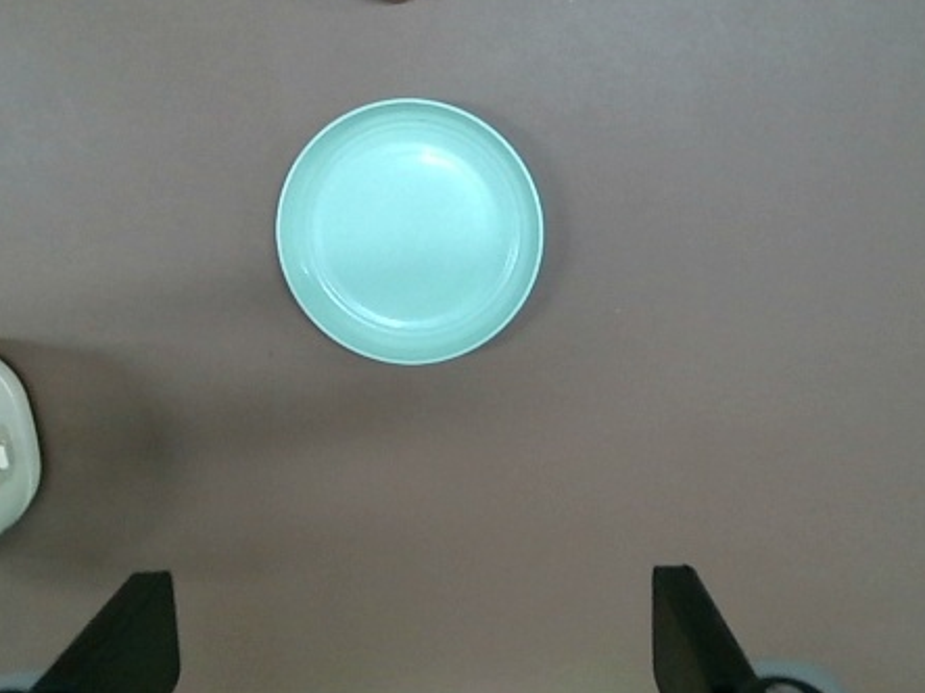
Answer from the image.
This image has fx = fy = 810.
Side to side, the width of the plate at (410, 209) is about 200 millimeters.
